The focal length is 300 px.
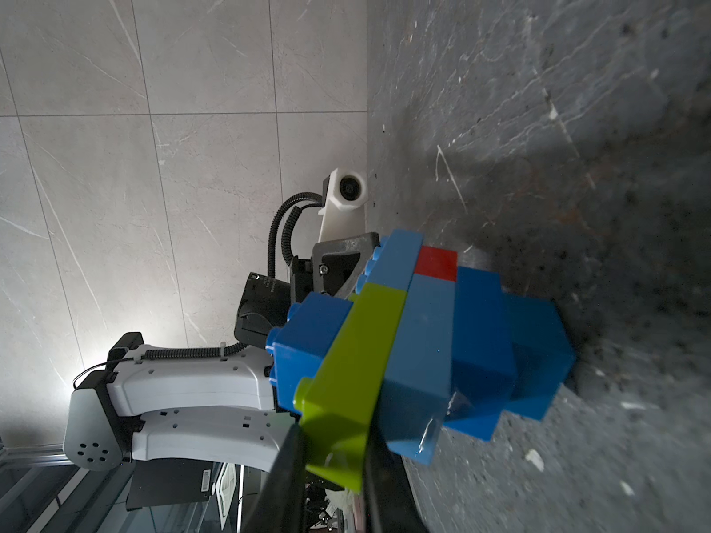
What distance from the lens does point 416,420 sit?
0.087m

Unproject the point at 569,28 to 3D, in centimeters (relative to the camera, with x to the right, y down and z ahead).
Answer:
(7.8, -8.2, 11.5)

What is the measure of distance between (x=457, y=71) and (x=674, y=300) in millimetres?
174

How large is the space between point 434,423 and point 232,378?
0.967ft

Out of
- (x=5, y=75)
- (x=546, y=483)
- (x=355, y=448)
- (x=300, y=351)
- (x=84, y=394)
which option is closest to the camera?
(x=355, y=448)

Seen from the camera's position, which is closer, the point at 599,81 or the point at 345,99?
the point at 599,81

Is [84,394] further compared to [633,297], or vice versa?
[84,394]

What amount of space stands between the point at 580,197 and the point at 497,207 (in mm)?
51

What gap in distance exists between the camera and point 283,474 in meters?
0.071

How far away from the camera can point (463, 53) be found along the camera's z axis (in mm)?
191

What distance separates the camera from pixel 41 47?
50.1 cm

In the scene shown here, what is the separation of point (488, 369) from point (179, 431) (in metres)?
0.393

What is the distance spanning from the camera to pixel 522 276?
147mm

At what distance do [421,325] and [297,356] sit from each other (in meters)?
0.044

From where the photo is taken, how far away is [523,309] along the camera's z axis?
0.127m

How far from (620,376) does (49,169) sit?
84.3cm

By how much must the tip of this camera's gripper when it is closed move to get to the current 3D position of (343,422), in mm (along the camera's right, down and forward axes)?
(1, -13, -18)

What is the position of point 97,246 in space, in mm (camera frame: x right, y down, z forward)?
(-536, -39, 590)

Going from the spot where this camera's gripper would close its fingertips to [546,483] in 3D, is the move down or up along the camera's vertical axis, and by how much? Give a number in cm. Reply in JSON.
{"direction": "down", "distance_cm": 3.9}

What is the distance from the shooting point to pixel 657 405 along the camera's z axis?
92mm

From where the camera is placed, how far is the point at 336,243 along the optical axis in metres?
0.222

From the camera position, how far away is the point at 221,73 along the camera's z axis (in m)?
0.546

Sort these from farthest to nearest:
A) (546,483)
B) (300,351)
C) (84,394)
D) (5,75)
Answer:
(5,75), (84,394), (546,483), (300,351)

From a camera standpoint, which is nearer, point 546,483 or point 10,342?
point 546,483

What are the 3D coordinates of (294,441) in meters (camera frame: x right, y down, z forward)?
(-0.017, 0.045, 0.082)

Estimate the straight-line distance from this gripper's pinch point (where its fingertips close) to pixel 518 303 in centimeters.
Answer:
8.9

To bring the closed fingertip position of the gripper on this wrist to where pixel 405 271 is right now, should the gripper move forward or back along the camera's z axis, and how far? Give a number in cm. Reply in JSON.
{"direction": "forward", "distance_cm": 3.8}
